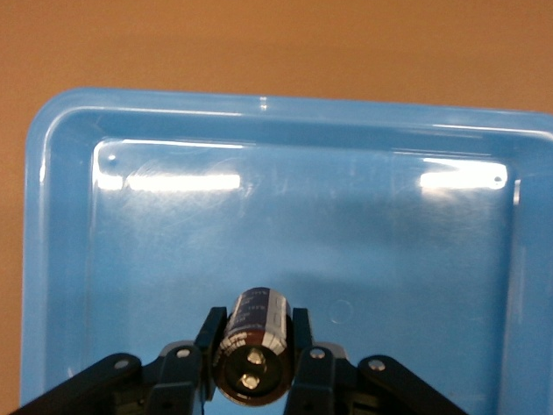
The depth of the capacitor @ 254,345 is 12 cm.
The depth of the point at 264,136 is 22 cm.
The depth of the point at 418,27 is 23 cm.
The depth of the point at 489,118 is 19 cm.
The depth of the point at 127,168 is 23 cm.
The depth of the tray floor @ 347,243 is 23 cm.
The z-distance from the camera to the point at 37,336 is 20 cm.
